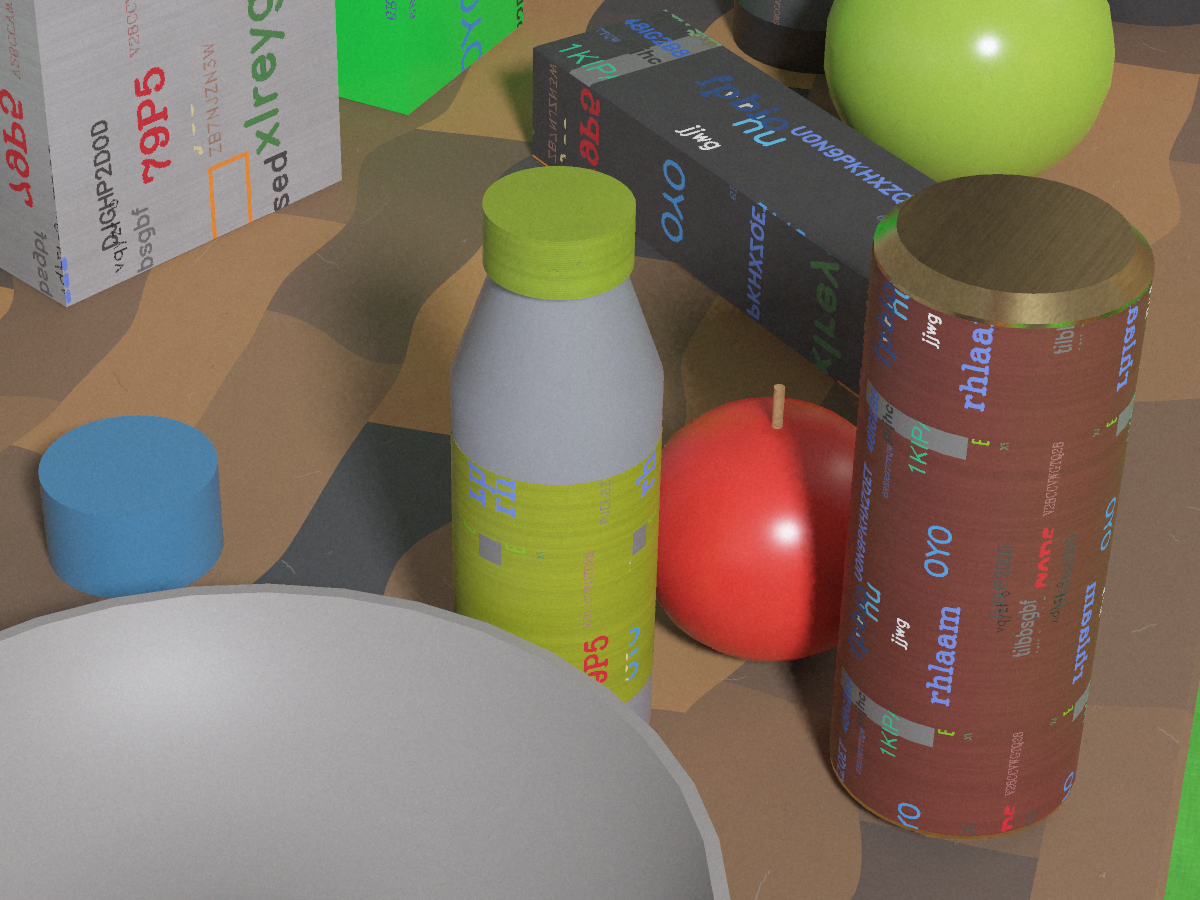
- Is the bottle at (560, 431) located more distant from the camera compared to pixel (824, 330)? Format: JSON
- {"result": false}
- Could you tell me how far apart the can at (984, 499) and the cylinder at (131, 506) really are, in cm? Format: JSON
- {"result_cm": 20.9}
- Looking from the camera, how much further away is the cylinder at (131, 506) than the can at (984, 499), in cm? Format: JSON
- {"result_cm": 10.7}
- How far away does pixel (1010, 398) sit from the point where this was shot, in cm? Format: JSON
- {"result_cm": 50.7}
